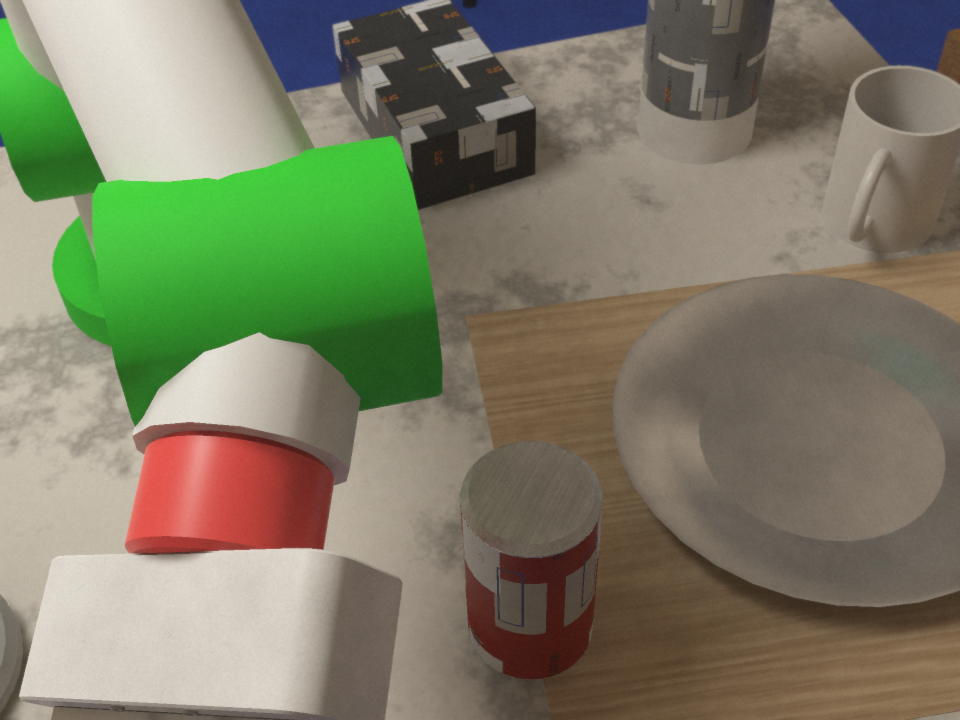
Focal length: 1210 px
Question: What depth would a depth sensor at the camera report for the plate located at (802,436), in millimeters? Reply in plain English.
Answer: It's about 724 mm away.

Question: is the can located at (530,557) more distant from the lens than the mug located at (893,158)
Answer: No

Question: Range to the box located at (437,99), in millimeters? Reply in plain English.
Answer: Roughly 868 mm from the viewpoint.

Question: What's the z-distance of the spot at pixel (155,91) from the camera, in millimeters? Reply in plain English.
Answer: Roughly 461 mm from the viewpoint.

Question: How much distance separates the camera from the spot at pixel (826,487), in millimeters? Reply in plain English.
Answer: Around 698 mm.

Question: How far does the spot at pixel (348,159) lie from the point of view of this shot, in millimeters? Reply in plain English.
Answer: Its depth is about 458 mm.

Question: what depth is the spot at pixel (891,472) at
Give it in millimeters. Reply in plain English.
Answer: It's roughly 704 mm from the lens.

